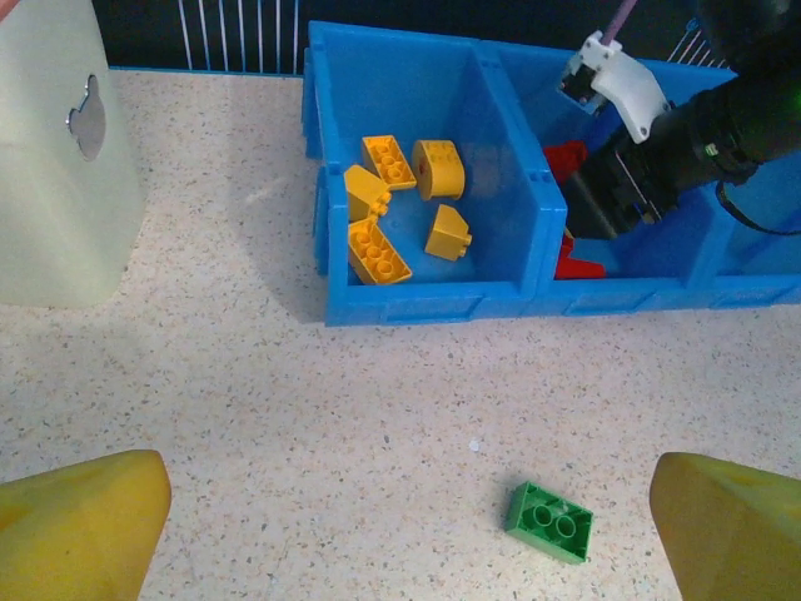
Q1. Suppose the gripper picks items starting from the bottom of the frame and working up. Which of the yellow brick @ (448,238) or the green brick @ (543,520) does it pick second?
A1. the yellow brick

Q2. Which side of the image centre is crowded by the green brick @ (543,520), left or right?
A2. right

Q3. For a loop over y counting down from height-1 in top-left-origin pixel coordinates, which is reached first, the green brick @ (543,520) or the yellow brick @ (448,238)?
A3. the green brick

